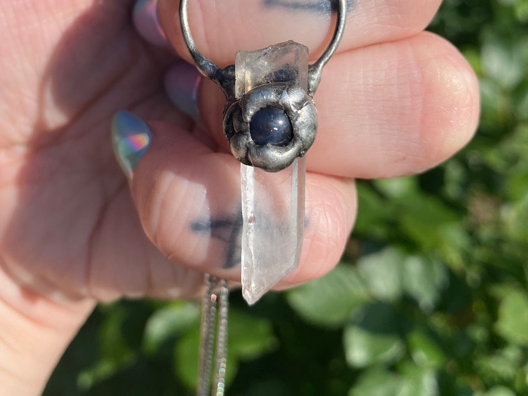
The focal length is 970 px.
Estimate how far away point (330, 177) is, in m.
0.139
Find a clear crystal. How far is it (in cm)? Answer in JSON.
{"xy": [271, 188], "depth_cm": 12.5}
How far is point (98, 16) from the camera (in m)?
0.158
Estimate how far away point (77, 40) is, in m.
0.157
